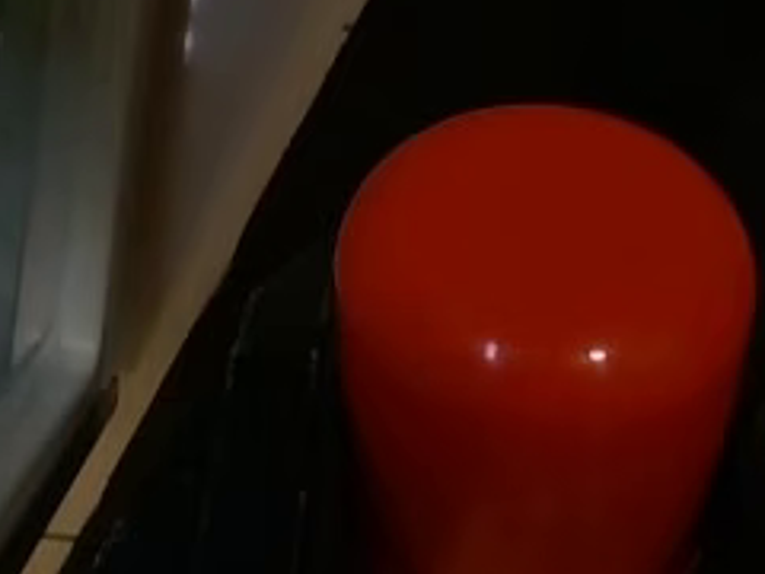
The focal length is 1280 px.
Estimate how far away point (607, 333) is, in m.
0.069
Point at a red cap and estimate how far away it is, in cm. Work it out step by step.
Position in the image: (540, 275)
Edges: (344, 386), (712, 464)
Span in pixels = √((712 − 344)² + (464 − 386)²) = 376 px
Real span ≈ 2.2 cm
Depth = focal length × real span / span in pixels = 1280 × 2.2 / 376 = 7.5 cm
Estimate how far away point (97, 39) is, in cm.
51.6
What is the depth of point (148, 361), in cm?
59.2
